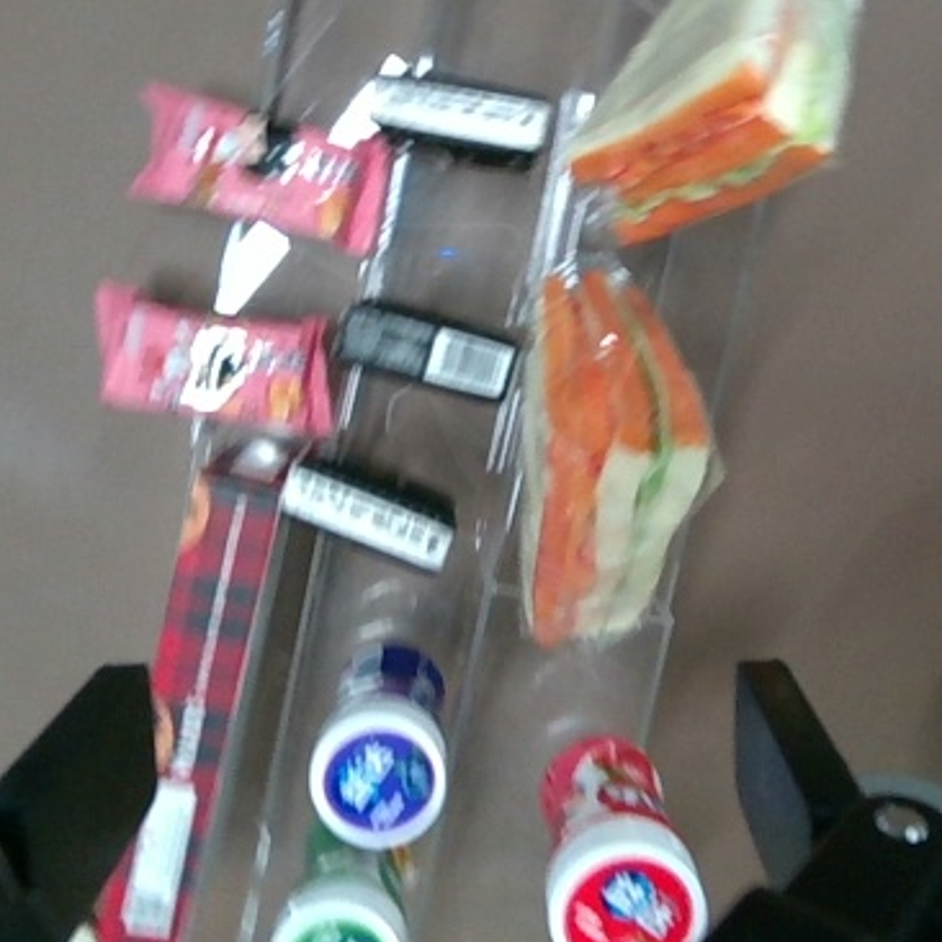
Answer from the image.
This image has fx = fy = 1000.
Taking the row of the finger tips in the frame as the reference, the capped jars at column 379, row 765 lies below it.
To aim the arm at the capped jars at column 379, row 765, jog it 4.6cm to the left and 15.1cm down.
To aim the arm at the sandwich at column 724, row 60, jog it 7.2cm to the right and 11.5cm up.
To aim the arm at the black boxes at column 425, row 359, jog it 2.9cm to the left and 0.9cm up.
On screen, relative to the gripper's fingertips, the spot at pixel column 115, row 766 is lower.
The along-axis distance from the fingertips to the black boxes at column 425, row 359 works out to 26.0cm.
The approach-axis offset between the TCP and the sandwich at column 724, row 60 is 16.0cm.
